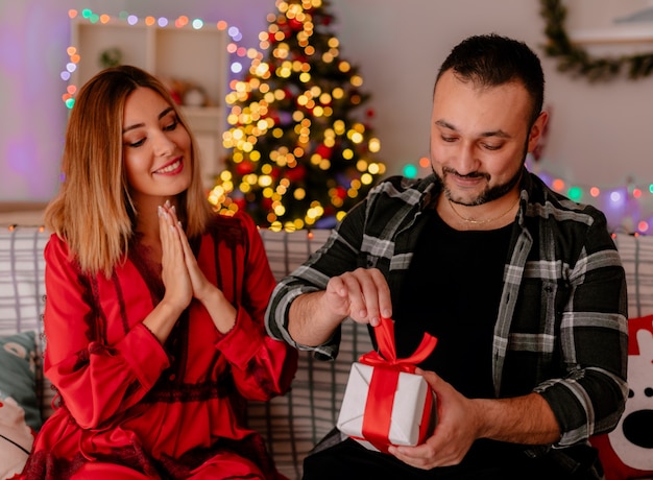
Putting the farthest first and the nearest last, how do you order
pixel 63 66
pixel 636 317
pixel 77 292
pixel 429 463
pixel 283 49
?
pixel 63 66 → pixel 283 49 → pixel 636 317 → pixel 77 292 → pixel 429 463

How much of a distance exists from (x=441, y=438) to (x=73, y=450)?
81 cm

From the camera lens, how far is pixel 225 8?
4676 millimetres

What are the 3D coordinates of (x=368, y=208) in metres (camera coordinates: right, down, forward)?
(0.09, -0.07, 1.54)

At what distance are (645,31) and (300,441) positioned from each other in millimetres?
3548

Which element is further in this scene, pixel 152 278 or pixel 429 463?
pixel 152 278

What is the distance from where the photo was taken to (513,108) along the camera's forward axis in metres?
1.29

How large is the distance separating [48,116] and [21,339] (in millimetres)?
3129

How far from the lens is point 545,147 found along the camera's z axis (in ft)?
14.8

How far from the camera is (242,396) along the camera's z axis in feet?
5.33

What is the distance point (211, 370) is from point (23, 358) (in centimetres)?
48

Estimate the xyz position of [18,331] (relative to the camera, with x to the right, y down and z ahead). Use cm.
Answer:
(-77, 23, 180)

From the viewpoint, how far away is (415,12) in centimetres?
466

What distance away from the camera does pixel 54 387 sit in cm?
159

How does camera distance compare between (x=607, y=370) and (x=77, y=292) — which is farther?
(x=77, y=292)

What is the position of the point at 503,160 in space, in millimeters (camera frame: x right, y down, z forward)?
(321, -145, 1312)

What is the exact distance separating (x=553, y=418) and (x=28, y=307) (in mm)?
1276

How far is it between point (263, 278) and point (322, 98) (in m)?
2.35

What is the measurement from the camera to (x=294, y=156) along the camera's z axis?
12.6 ft

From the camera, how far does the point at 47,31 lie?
4484mm

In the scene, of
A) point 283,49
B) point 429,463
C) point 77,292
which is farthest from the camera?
point 283,49

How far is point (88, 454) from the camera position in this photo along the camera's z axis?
1.44m

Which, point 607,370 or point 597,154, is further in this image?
point 597,154
